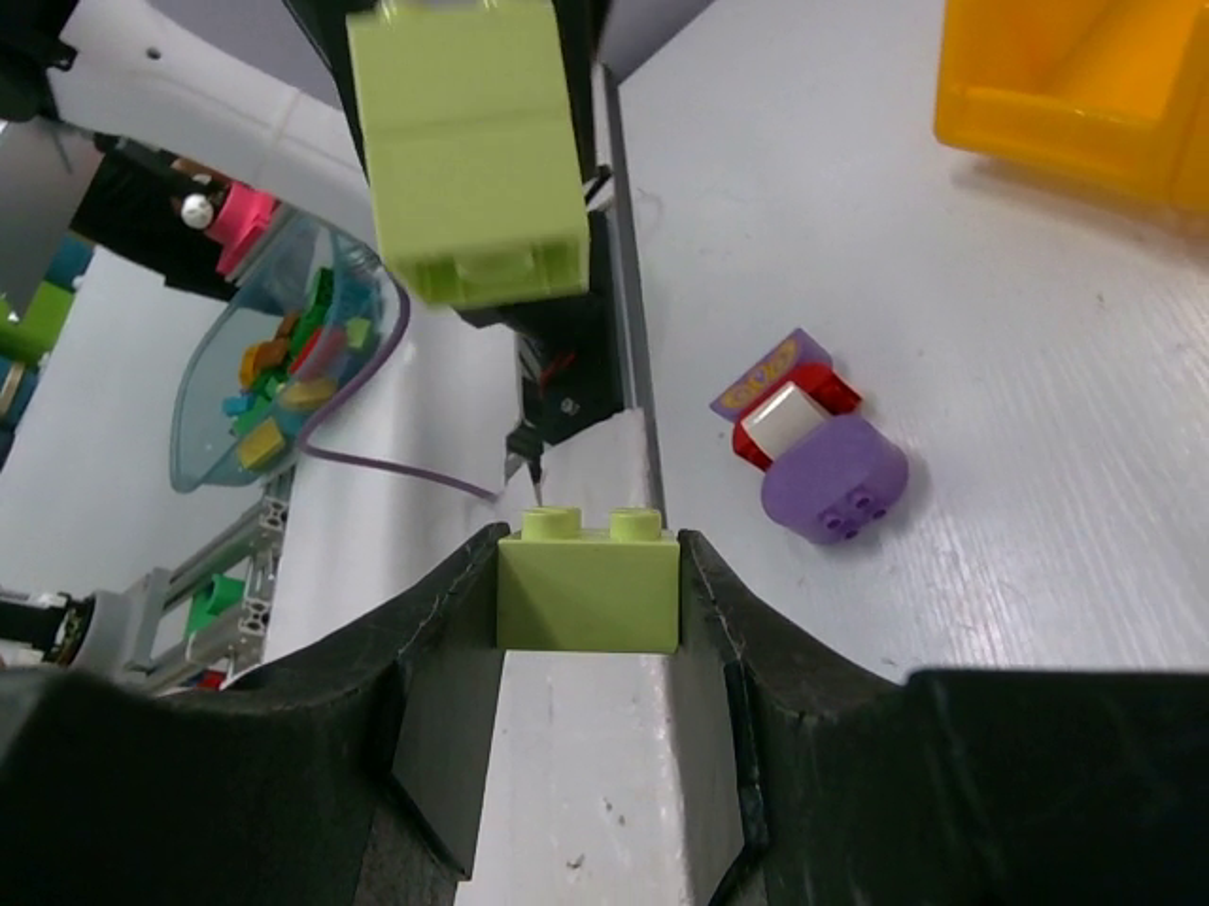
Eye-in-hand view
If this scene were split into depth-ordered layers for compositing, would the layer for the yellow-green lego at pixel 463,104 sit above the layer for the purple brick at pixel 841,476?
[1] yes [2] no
1
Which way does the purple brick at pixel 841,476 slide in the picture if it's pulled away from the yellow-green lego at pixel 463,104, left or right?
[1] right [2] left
1
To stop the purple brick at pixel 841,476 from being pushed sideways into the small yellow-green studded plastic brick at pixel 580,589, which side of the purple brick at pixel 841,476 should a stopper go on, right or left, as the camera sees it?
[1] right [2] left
2
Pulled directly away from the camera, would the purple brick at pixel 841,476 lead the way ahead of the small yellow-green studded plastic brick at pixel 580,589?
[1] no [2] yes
2
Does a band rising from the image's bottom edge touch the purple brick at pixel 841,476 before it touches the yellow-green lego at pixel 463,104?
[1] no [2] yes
2
